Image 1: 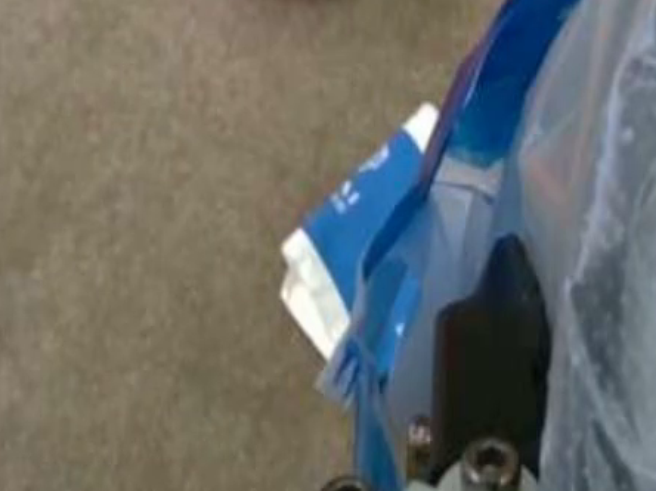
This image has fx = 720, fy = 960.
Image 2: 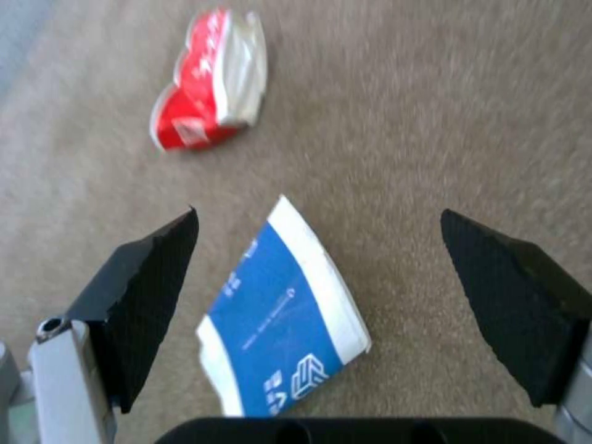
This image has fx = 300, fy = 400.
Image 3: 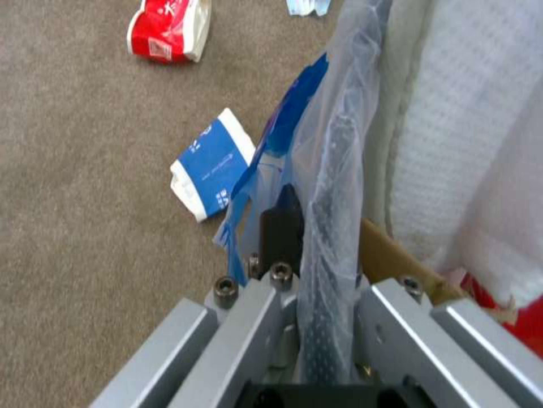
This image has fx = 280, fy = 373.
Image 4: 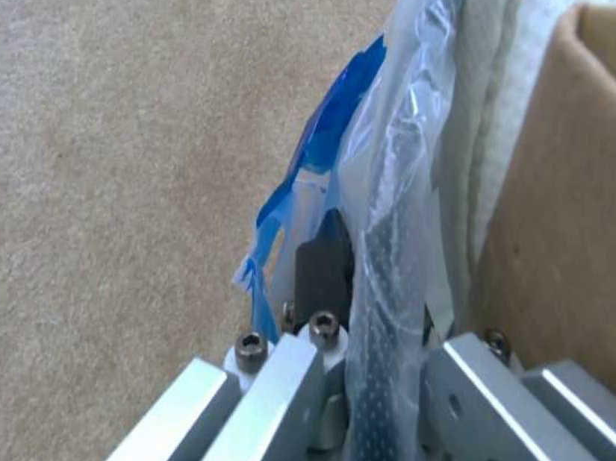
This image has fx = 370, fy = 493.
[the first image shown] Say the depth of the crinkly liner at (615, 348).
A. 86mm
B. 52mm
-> A.
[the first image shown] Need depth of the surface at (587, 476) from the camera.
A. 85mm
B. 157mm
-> A.
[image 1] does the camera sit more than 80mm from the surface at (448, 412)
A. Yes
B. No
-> A.
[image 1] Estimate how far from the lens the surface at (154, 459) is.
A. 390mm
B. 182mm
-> A.
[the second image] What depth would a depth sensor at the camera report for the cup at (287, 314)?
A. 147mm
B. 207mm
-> B.
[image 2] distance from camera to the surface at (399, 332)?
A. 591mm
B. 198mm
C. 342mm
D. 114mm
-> B.
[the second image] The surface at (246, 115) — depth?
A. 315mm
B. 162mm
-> A.
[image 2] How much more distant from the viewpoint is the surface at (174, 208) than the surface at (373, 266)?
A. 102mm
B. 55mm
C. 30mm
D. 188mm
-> A.
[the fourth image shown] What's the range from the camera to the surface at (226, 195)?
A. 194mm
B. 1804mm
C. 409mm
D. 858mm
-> C.
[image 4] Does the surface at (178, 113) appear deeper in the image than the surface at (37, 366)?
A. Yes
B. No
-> A.
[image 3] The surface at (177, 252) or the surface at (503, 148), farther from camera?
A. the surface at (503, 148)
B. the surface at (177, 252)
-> B.
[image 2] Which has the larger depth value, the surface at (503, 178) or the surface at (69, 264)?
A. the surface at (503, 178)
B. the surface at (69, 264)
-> B.
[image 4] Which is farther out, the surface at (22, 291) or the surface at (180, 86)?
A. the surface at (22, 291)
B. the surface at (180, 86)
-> B.
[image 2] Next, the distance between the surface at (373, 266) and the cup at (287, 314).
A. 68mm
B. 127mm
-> A.
